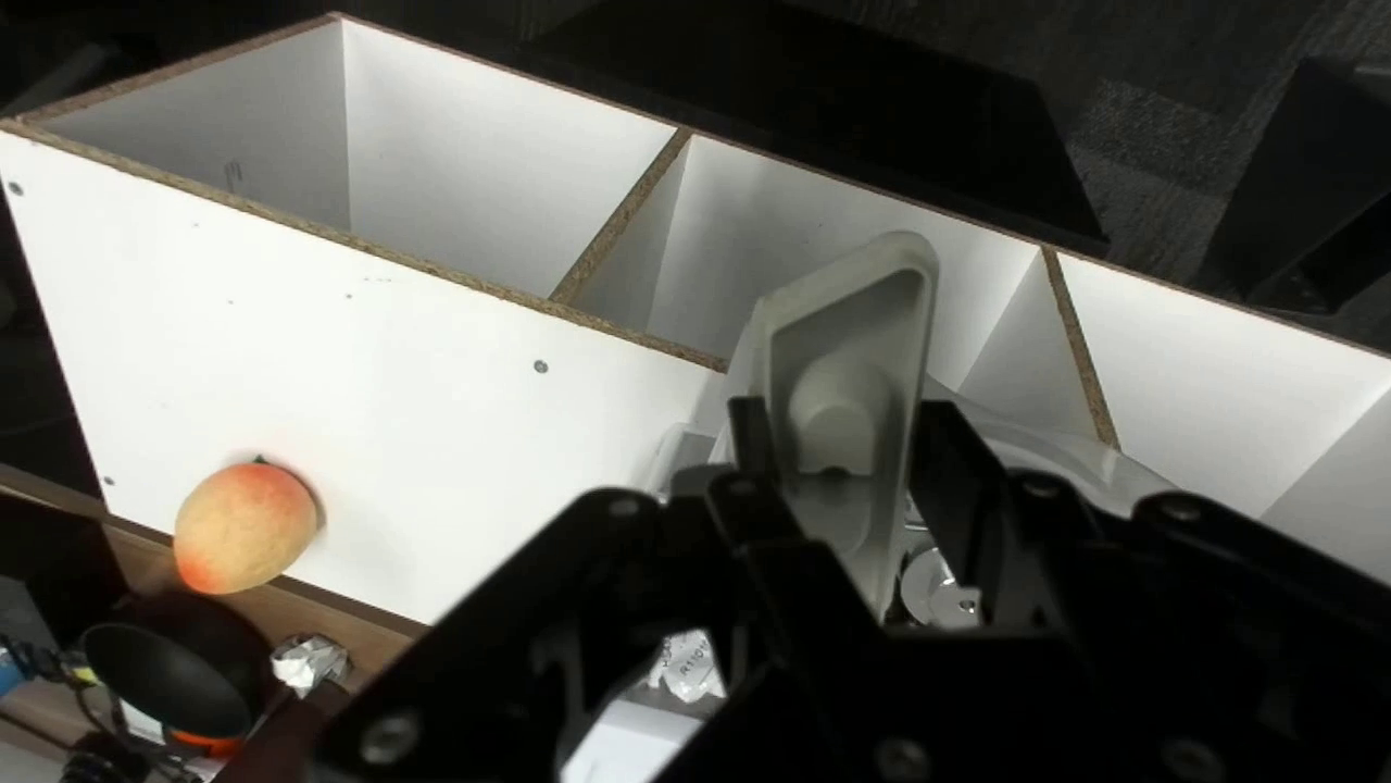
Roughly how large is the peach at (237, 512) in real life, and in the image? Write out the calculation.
True size ~ 7.2 cm
Endpoints: (223, 469), (262, 583)
Size in the image = sqrt((262 - 223)**2 + (583 - 469)**2) = 120 px
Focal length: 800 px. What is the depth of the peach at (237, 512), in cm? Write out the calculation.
Depth = focal length * true size / size in the image = 800 * 7.2 / 120 = 48.0 cm
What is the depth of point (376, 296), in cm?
41.2
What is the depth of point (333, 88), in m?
0.660
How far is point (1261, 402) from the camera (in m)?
0.657
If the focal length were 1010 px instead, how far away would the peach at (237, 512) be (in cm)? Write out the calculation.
Depth = focal length * true size / size in the image = 1010 * 7.2 / 120 = 60.6 cm
